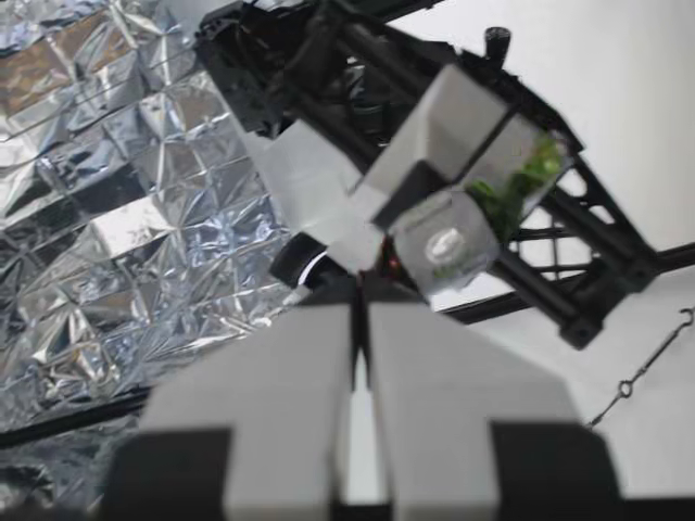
(1) Give me the range from the camera to pixel column 59, row 452. Report lengths in m.
Solution: 1.201 m
(2) From where this photo was taken, how far away is pixel column 22, row 149 (m)?
Solution: 1.027 m
(3) quick check: pixel column 598, row 29 or pixel column 181, row 137 closer to cam?
Solution: Pixel column 598, row 29
(4) At what distance from the camera does pixel column 156, row 140 appear (m)?
Solution: 1.007 m
